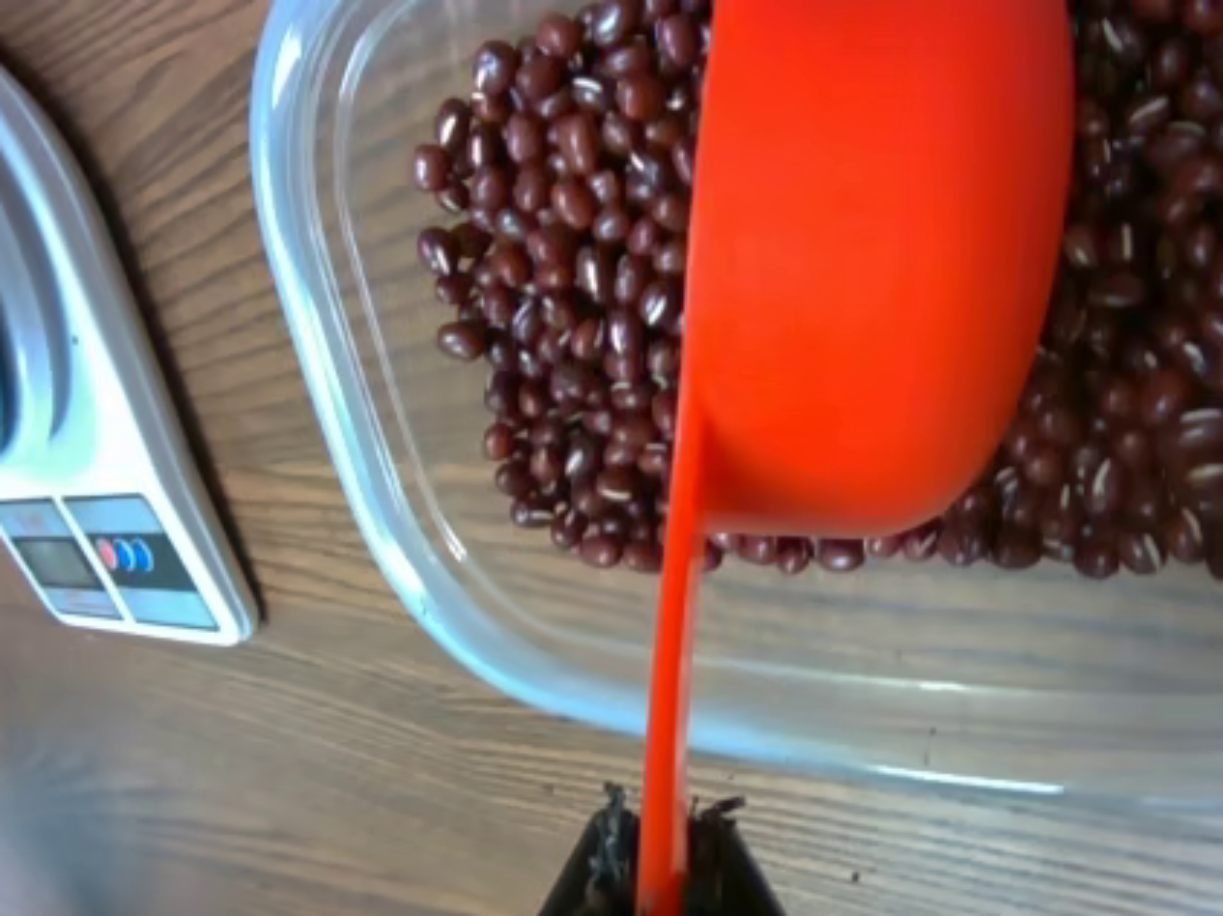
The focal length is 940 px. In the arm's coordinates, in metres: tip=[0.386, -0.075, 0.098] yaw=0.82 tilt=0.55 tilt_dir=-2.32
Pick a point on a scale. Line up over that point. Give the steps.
Scale: pixel (91, 491)
Spot straight below the gripper: (984, 507)
Offset right in the image ≈ -0.301 m
Offset up in the image ≈ -0.058 m
Image right, in the arm's axes = (cos(yaw), sin(yaw)) = (cos(0.82), sin(0.82)) = (0.682, 0.731)
Image up, in the arm's axes = (-sin(yaw), cos(yaw)) = (-0.731, 0.682)
Move = offset right · image right + offset up · image up = -0.301 · (0.682, 0.731) + (-0.058) · (-0.731, 0.682) = (-0.163, -0.260) m
Goal = tip + move = (0.386, -0.075) + (-0.163, -0.260) = (0.223, -0.335) m
Distance to move = √((-0.163)² + (-0.260)²) = 0.307 m
Lined up before the move (within 0.02 m)? 0.307 ≥ 0.02, so no
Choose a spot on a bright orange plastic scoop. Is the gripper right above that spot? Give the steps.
Bright orange plastic scoop: pixel (888, 105)
Spot straight below the gripper: (984, 507)
Offset right in the image ≈ 0.002 m
Offset up in the image ≈ 0.069 m
Image right, in the arm's axes = (cos(yaw), sin(yaw)) = (cos(0.82), sin(0.82)) = (0.682, 0.731)
Image up, in the arm's axes = (-sin(yaw), cos(yaw)) = (-0.731, 0.682)
Move = offset right · image right + offset up · image up = 0.002 · (0.682, 0.731) + 0.069 · (-0.731, 0.682) = (-0.049, 0.049) m
Goal = tip + move = (0.386, -0.075) + (-0.049, 0.049) = (0.337, -0.026) m
Distance to move = √((-0.049)² + 0.049²) = 0.069 m
Lined up (within 0.02 m)? 0.069 ≥ 0.02, so no
